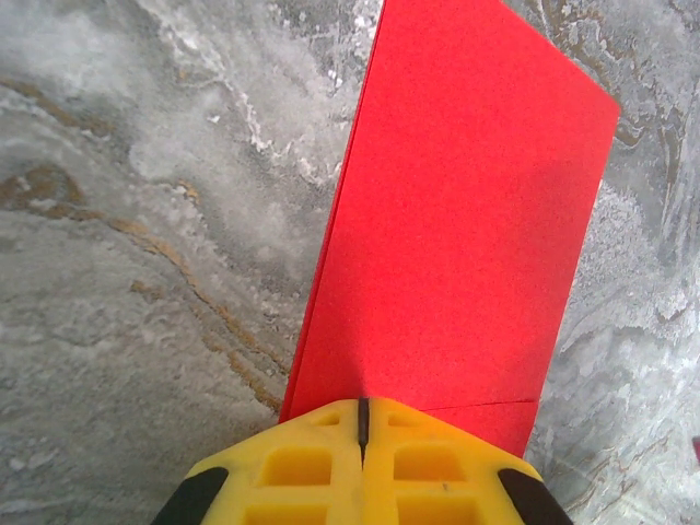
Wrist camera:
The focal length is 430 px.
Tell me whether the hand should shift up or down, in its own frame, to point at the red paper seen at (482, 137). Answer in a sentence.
In the gripper frame, the vertical direction toward the red paper seen at (482, 137) is up.
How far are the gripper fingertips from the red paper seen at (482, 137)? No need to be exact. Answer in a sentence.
The gap from the gripper tips to the red paper seen at (482, 137) is around 0.07 m.
